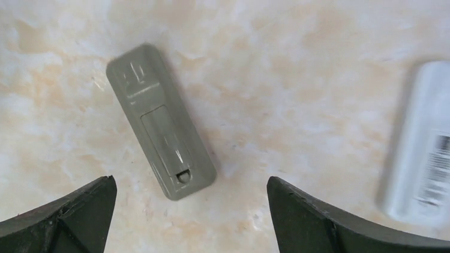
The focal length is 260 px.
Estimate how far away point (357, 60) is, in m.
0.219
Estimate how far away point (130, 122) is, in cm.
22.0
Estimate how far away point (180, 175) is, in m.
0.222
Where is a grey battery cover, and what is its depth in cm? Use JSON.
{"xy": [137, 71], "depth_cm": 22.3}
